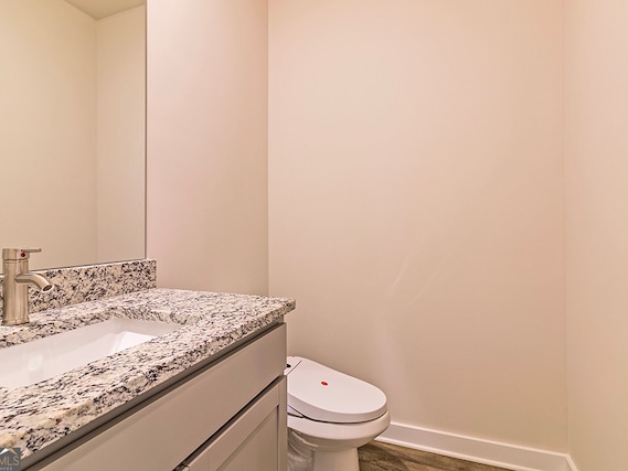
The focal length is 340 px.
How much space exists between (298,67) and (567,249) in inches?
65.8

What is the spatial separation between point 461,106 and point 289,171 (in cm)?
97

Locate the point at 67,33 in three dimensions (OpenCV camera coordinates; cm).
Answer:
(-71, -58, 95)

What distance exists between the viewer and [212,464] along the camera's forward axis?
66cm

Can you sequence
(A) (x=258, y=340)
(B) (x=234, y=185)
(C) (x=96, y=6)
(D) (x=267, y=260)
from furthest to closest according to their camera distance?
1. (D) (x=267, y=260)
2. (B) (x=234, y=185)
3. (C) (x=96, y=6)
4. (A) (x=258, y=340)

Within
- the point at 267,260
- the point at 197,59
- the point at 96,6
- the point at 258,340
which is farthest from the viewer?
the point at 267,260

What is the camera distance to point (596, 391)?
1293mm

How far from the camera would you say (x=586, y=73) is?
4.40ft

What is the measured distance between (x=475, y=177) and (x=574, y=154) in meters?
0.39

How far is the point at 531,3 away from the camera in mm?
1603

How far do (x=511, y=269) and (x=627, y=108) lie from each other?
2.63 feet

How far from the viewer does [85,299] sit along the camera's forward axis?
3.06 ft

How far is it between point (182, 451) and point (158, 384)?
6.2 inches

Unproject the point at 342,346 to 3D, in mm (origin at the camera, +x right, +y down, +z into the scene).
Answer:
(157, 623, 1893)

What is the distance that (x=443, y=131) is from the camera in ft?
5.68

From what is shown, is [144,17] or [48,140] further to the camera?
[144,17]

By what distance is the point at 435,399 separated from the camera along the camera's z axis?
1749 millimetres

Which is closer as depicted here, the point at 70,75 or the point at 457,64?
the point at 70,75

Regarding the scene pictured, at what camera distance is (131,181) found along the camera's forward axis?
114cm

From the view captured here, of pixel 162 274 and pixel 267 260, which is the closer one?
pixel 162 274

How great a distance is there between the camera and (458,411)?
171cm

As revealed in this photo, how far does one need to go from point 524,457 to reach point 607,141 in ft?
4.67

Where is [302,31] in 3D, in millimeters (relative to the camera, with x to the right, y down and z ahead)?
(-68, -1190, 1966)
